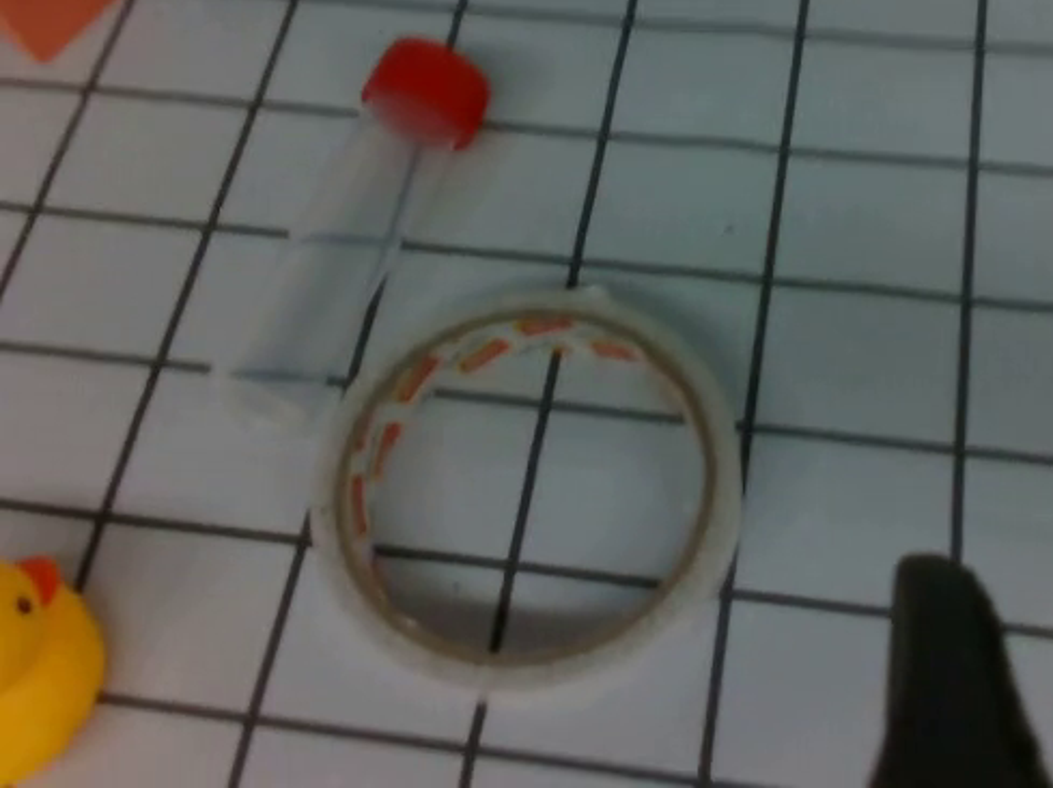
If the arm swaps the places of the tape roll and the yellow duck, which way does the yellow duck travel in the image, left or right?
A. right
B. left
A
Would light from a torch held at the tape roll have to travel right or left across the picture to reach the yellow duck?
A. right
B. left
B
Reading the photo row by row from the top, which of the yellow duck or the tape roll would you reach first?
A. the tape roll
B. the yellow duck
A
